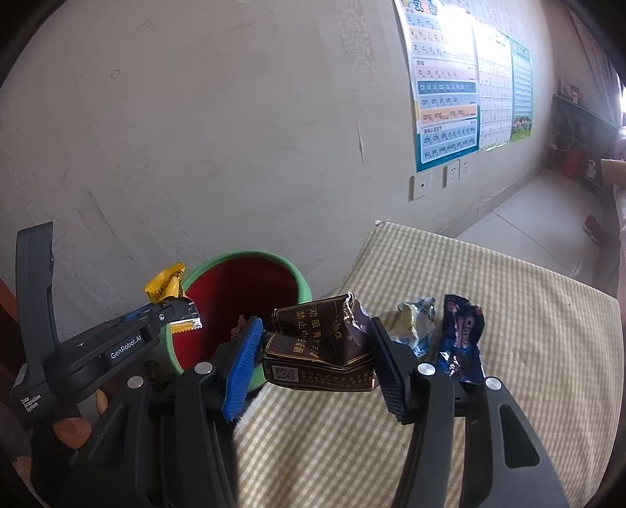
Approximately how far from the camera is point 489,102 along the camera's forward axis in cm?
59.3

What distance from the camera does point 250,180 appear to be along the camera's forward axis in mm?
467

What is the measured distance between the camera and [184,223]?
0.451 m

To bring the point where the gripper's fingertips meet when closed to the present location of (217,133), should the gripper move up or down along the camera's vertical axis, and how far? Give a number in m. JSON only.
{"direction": "up", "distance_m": 0.282}

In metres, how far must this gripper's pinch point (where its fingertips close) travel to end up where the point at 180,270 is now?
0.158

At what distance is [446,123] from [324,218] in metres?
0.517

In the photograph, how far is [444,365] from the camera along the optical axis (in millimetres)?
213

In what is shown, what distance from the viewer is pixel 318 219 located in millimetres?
602

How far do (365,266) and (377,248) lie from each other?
44 millimetres

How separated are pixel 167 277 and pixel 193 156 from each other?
0.296 metres

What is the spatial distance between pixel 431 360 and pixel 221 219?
1.527 ft

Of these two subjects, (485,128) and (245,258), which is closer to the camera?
(245,258)

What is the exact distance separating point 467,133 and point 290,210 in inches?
27.93

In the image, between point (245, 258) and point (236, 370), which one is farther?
point (245, 258)

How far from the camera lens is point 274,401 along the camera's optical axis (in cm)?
24.2

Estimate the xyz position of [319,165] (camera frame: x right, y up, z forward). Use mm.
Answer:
(13, 222, 514)

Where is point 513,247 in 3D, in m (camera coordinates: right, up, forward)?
(0.934, 0.075, 0.836)

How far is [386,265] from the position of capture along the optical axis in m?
0.355

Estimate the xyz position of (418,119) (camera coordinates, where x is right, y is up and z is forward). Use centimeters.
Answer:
(29.5, 40.4, 53.9)

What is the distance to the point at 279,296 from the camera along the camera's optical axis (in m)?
0.439

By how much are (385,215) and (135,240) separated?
67.7cm

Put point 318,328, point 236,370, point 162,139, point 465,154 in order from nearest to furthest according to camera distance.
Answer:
1. point 236,370
2. point 318,328
3. point 162,139
4. point 465,154

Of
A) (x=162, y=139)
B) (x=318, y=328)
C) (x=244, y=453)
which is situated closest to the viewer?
(x=318, y=328)

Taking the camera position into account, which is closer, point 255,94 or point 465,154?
point 255,94

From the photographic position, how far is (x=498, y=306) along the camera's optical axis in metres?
0.255

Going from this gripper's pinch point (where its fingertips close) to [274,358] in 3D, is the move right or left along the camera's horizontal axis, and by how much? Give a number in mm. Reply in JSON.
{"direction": "left", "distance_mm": 19}

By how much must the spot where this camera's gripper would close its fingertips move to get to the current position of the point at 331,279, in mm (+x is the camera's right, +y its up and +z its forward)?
(56, -13, 629)
